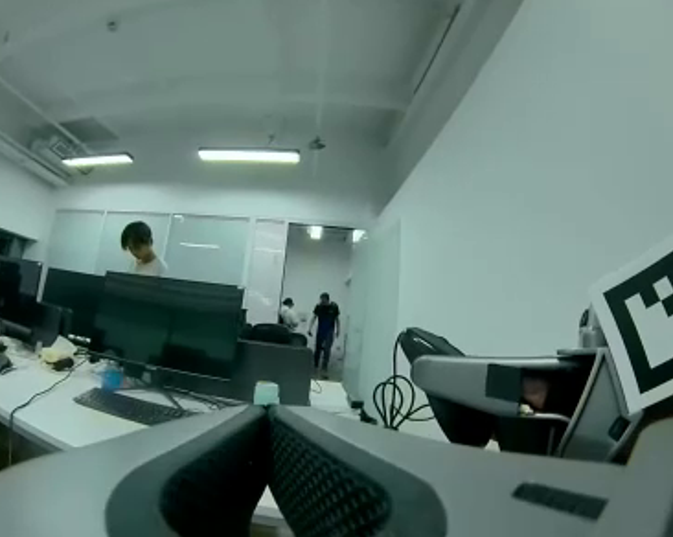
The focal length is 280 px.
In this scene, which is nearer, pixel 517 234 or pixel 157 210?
pixel 517 234

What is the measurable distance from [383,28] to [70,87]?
4426 mm

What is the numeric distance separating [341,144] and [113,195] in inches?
166.97

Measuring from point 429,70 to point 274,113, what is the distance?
2254 millimetres

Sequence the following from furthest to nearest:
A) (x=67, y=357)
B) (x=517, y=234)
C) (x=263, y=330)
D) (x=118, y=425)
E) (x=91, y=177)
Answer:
(x=91, y=177) > (x=263, y=330) > (x=517, y=234) > (x=67, y=357) > (x=118, y=425)

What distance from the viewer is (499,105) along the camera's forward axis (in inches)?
62.89

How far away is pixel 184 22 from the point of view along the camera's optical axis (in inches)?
84.86

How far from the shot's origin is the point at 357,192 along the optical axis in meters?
4.615

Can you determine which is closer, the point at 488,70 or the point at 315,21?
the point at 488,70

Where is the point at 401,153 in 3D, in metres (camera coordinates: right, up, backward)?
(1.061, 1.779, -4.263)

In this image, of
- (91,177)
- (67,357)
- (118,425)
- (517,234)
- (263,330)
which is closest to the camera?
(118,425)

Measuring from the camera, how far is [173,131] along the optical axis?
407.2cm

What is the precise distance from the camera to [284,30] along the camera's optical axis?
2492 mm

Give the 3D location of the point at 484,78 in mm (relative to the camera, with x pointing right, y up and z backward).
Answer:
(1092, 1304, -1709)

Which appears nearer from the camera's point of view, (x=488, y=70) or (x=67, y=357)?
(x=67, y=357)

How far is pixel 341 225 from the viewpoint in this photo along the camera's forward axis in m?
4.467

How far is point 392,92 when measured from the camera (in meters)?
3.554

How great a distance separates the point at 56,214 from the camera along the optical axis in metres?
3.618

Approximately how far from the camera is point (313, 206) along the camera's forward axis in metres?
4.441

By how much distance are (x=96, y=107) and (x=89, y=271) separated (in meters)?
2.795

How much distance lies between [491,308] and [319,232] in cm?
355.0

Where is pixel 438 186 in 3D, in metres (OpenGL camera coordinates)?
(0.929, 0.724, -2.477)

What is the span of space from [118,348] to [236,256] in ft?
10.520
